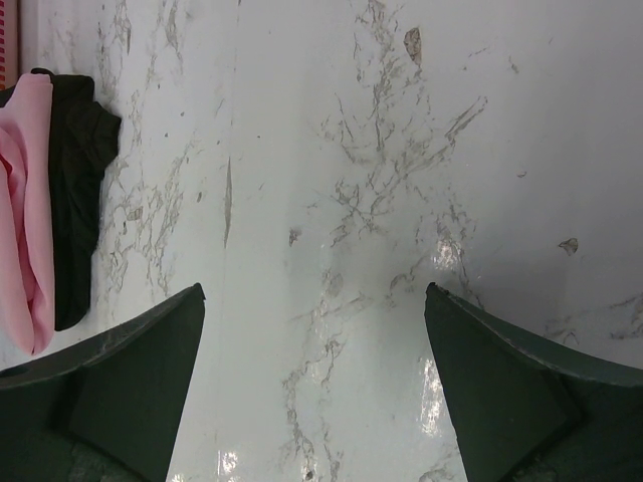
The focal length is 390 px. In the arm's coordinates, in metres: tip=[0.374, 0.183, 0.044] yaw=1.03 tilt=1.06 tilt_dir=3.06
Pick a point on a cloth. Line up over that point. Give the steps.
Cloth: pixel (27, 310)
Spot straight below the gripper: (360, 290)
Offset right in the image: about -0.301 m
Offset up in the image: about -0.028 m
Image right, in the arm's axes = (cos(yaw), sin(yaw)) = (cos(1.03), sin(1.03)) = (0.515, 0.857)
Image up, in the arm's axes = (-sin(yaw), cos(yaw)) = (-0.857, 0.515)
Move = offset right * image right + offset up * image up = -0.301 * (0.515, 0.857) + (-0.028) * (-0.857, 0.515) = (-0.131, -0.272) m
Target = tip + move = (0.374, 0.183) + (-0.131, -0.272) = (0.243, -0.089) m
Length of the move = sqrt((-0.131)^2 + (-0.272)^2) = 0.302 m
Already lined up (within 0.02 m)? 0.302 >= 0.02, so no
